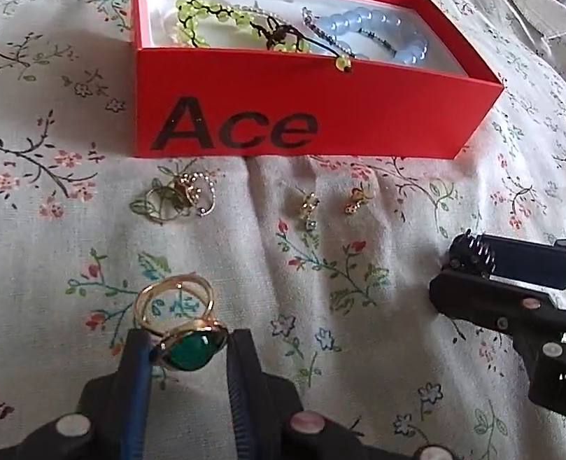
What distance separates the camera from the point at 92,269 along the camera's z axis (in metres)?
0.139

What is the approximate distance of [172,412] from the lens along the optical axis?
0.120 meters

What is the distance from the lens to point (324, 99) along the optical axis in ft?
0.570

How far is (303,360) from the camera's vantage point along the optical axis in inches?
5.82

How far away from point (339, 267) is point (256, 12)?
0.425 feet

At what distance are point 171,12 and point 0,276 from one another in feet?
0.460

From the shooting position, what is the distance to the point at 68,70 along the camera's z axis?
0.602ft

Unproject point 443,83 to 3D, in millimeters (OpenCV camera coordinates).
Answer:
(76, -65, 180)

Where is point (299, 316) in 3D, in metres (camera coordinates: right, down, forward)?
(0.007, 0.032, 0.157)

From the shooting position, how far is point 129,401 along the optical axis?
0.257 ft

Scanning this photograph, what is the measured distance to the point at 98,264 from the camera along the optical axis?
141mm

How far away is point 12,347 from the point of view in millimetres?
114

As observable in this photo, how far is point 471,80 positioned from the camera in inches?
7.18

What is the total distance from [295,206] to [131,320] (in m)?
0.086

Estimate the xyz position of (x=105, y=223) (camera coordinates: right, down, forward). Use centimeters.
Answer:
(-6.5, -0.3, 15.0)

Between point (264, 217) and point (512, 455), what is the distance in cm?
14.5

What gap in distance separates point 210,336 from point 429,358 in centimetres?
9.1

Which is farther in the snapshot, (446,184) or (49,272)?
(446,184)

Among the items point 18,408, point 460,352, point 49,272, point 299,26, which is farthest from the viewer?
point 299,26

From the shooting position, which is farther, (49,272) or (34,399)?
(49,272)

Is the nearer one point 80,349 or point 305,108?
point 80,349

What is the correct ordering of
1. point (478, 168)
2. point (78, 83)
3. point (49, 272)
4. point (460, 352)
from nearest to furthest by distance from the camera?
1. point (49, 272)
2. point (460, 352)
3. point (78, 83)
4. point (478, 168)
